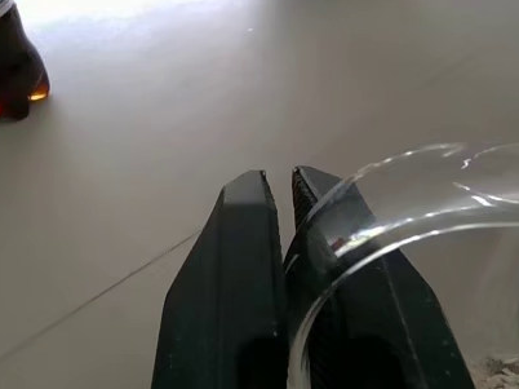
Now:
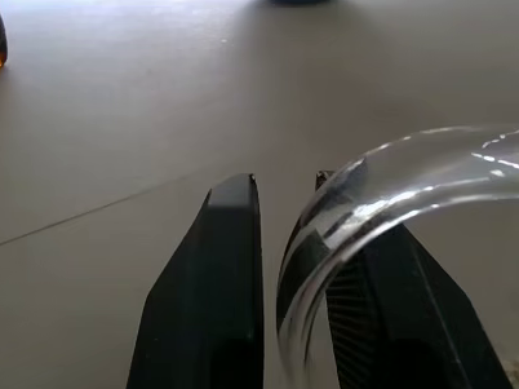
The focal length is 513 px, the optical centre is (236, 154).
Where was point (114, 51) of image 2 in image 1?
[145, 59]
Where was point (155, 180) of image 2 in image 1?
hidden
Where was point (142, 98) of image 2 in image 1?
[184, 120]
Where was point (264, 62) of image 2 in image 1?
[291, 57]
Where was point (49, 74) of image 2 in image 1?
[91, 98]
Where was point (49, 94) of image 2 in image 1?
[97, 125]
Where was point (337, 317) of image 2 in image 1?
on the gripper
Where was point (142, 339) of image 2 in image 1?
on the gripper
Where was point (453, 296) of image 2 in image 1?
on the gripper
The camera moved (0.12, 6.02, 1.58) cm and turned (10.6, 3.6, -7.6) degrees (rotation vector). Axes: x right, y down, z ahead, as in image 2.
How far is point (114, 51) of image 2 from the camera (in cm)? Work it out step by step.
Match in image 1: (145, 59)
Lens distortion: small
With the camera's turn undone = (145, 59) rotated by (-10.6, -3.6, 7.6) degrees = (121, 141)
Shift in y = 141 - 51 = 90 px
Pixels from centre = 141 - 154 = -13 px
Depth = (focal length × move down - pixels from centre × move ahead) / shift = (513 × 6.02 - (-13) × 1.58) / 90 = (3088.26 - (-20.54)) / 90 = 3108.8 / 90 = 34.5 cm
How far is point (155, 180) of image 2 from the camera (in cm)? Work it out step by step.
Match in image 1: hidden, so can't triangulate
Depth by eye ≈ 20.6 cm
